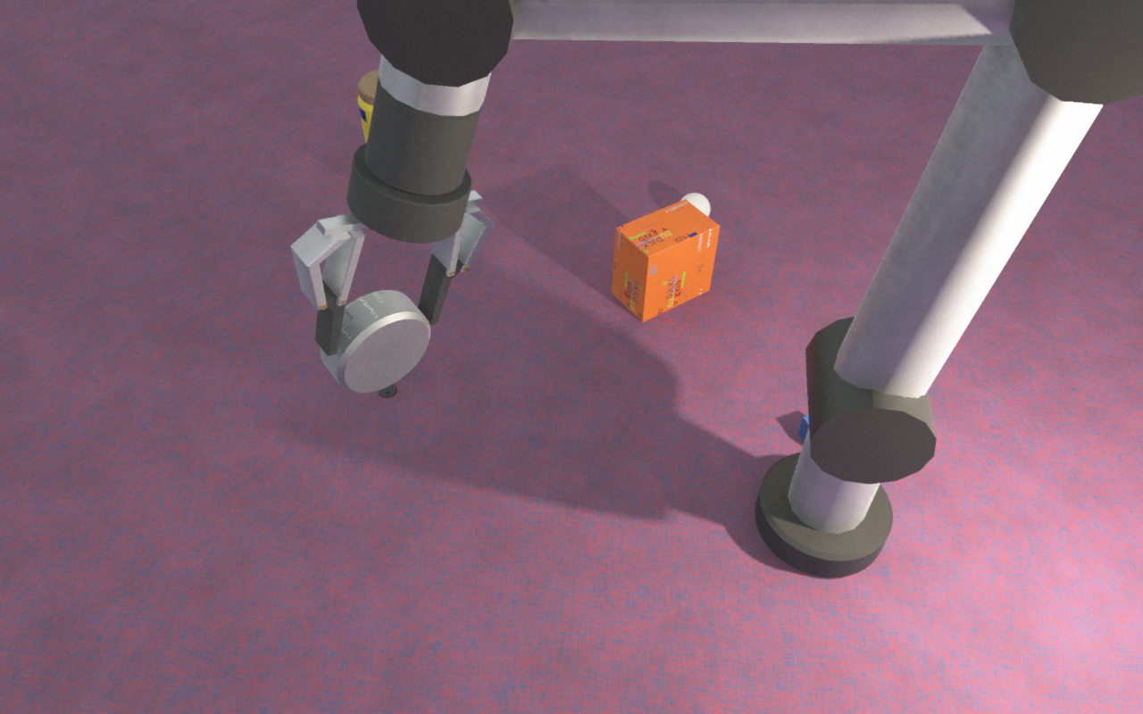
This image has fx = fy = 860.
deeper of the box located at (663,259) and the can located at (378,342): The box
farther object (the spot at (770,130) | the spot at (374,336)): The spot at (770,130)
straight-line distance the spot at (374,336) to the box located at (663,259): 0.36 m
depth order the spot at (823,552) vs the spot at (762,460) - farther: The spot at (762,460)
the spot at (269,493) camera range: 0.79 m
